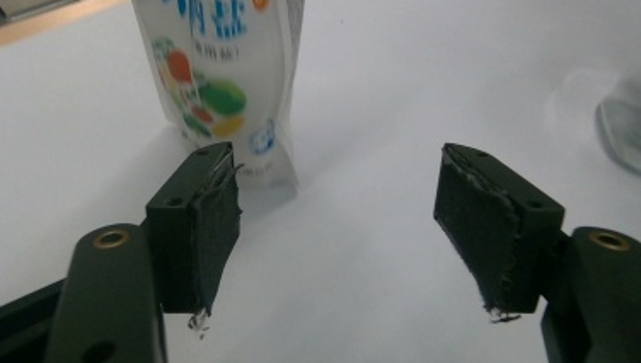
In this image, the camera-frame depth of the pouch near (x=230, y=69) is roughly 139 mm.
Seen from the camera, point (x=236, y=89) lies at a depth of 145 mm.
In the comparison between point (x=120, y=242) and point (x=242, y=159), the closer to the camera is point (x=120, y=242).
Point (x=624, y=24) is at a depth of 323 mm.
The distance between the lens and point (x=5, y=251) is 174 mm.
